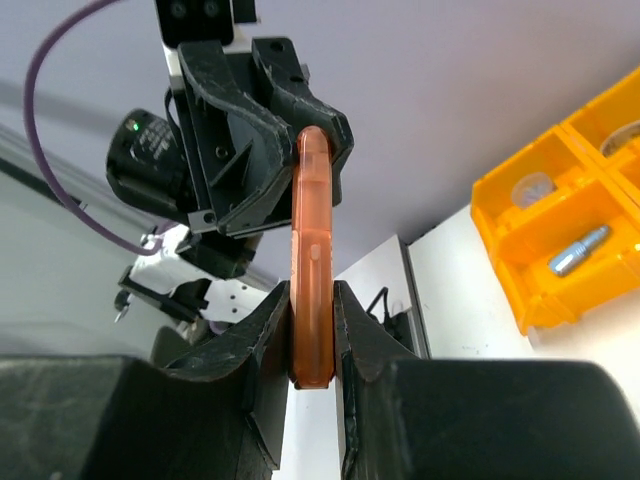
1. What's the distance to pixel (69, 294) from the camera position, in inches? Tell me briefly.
It's 94.0 inches away.
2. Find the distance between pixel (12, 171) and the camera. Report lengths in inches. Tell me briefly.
That's 30.7 inches.
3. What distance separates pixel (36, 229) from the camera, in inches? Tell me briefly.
Roughly 91.8 inches.
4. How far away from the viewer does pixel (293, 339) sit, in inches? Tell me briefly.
Maybe 4.5 inches.
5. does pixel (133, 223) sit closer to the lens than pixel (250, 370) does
nope
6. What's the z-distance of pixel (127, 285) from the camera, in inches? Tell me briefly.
The depth is 19.3 inches.
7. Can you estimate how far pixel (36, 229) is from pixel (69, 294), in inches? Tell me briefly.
Best guess: 17.1 inches.
